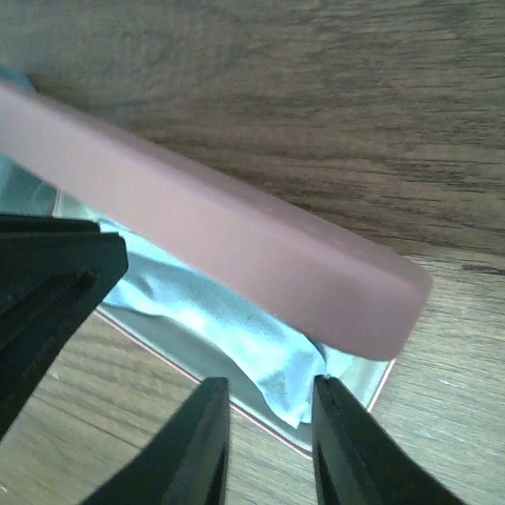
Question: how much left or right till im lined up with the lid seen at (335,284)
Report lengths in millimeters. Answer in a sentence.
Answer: The left/right displacement of the lid seen at (335,284) relative to the tool tip is 10 mm right.

